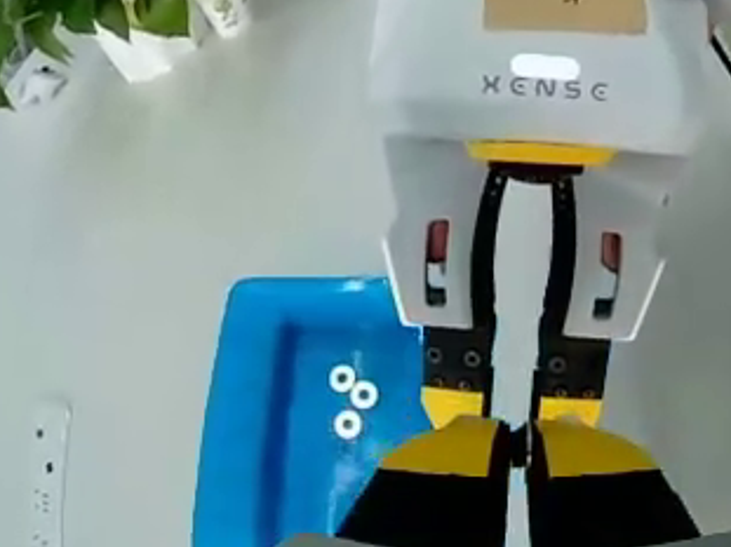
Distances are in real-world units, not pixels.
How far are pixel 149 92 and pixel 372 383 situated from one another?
453 millimetres

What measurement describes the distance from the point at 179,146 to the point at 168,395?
24.3 cm

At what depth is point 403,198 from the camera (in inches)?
5.77

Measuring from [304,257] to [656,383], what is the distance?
0.239 metres

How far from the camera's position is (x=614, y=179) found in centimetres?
12.1

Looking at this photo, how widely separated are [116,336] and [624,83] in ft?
1.318

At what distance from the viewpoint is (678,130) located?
6.3cm

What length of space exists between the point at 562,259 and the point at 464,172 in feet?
0.129

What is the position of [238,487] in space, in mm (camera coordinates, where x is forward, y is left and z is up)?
(259, 79, -121)

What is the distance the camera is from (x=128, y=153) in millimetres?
483

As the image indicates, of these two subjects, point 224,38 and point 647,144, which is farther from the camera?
point 224,38

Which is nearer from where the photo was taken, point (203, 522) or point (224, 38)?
point (203, 522)

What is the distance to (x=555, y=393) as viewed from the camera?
0.147 meters

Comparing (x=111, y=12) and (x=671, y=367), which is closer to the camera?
(x=671, y=367)

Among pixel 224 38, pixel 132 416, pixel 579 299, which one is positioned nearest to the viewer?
pixel 579 299

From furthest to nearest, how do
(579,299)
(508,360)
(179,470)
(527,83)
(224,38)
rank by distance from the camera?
(224,38)
(179,470)
(508,360)
(579,299)
(527,83)

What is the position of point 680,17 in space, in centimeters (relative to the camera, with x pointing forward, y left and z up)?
(6.3, -5.1, 4.3)

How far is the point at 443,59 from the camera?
0.070 meters

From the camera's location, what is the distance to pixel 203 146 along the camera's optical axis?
1.453ft

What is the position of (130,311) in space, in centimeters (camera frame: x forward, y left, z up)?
(37.5, 19.6, -3.6)

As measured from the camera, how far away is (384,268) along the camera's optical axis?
32.2 centimetres

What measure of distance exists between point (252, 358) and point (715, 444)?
0.264 meters

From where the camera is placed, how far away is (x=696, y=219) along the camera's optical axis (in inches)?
10.39
